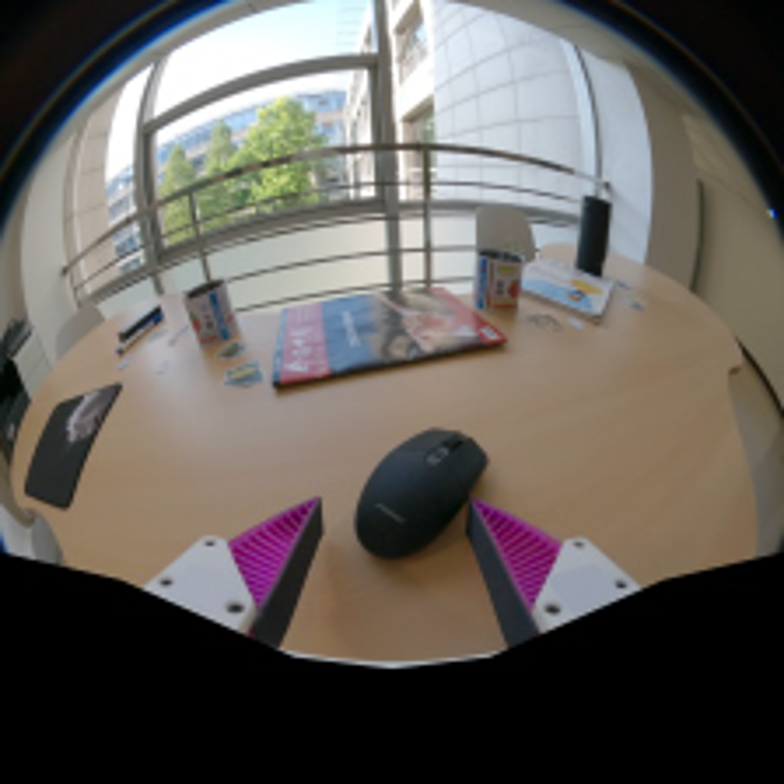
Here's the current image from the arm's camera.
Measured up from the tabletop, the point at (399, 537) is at 1.0 inches.
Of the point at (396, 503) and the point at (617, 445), the point at (617, 445) is lower.
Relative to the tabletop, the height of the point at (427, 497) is 1.4 inches.
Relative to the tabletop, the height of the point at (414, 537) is 0.9 inches.
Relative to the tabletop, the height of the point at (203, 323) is 1.6 inches.
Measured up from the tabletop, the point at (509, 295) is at 1.2 inches.
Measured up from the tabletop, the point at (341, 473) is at 0.0 inches.
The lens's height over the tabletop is 7.7 inches.
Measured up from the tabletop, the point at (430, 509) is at 1.2 inches.
